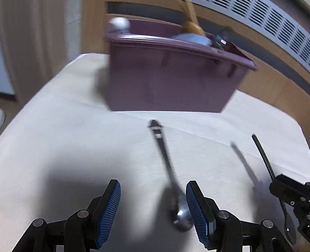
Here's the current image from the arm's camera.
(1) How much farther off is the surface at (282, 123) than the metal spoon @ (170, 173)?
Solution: 133mm
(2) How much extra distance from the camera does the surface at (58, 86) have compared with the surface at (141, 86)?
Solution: 30mm
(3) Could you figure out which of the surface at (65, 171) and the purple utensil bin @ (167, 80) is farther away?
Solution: the purple utensil bin @ (167, 80)
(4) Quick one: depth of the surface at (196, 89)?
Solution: 199mm
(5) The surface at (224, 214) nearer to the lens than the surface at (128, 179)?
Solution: yes
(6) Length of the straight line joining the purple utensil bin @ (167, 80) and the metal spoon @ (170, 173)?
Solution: 105mm
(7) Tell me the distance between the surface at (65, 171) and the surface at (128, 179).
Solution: 65mm
